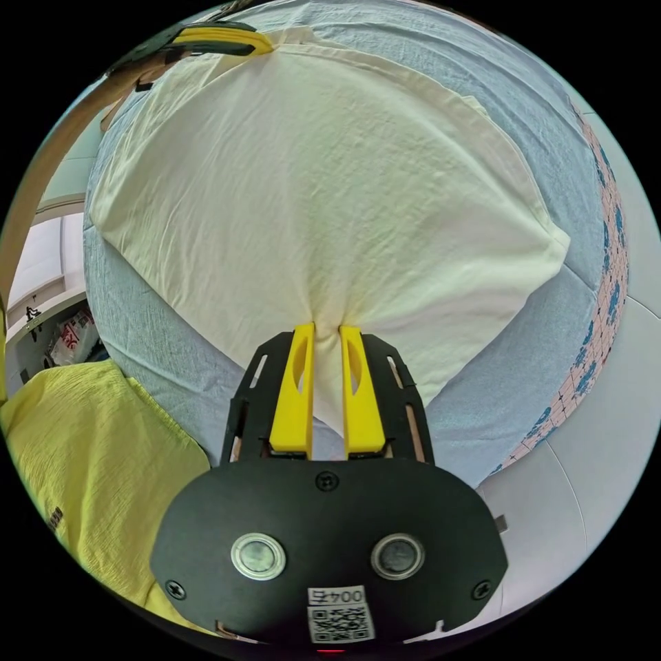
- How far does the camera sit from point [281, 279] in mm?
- The camera is 196 mm from point [281, 279].
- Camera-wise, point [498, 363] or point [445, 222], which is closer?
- Point [445, 222] is nearer the lens.
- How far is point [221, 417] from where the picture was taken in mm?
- Approximately 322 mm.
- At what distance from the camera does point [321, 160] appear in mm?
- Roughly 139 mm from the viewpoint.
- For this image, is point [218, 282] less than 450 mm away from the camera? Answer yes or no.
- Yes.
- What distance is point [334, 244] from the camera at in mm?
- I'd estimate 173 mm.
